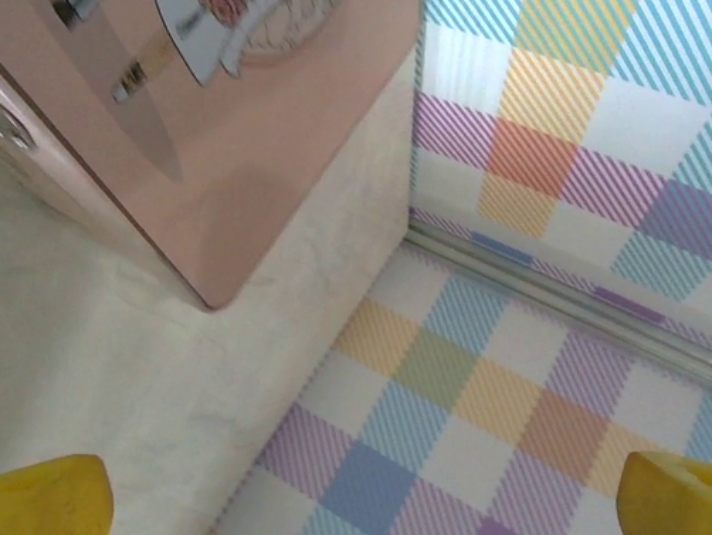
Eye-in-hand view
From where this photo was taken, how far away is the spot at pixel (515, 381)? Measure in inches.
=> The spot at pixel (515, 381) sits about 28.3 in away.
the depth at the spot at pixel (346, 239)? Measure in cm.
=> Somewhere near 57.1 cm.
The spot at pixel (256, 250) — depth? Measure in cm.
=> Close to 22.8 cm.
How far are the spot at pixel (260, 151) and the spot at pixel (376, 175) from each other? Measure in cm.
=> It's about 37.6 cm.
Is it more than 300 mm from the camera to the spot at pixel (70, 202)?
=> nope
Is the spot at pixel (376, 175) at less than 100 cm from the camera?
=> yep
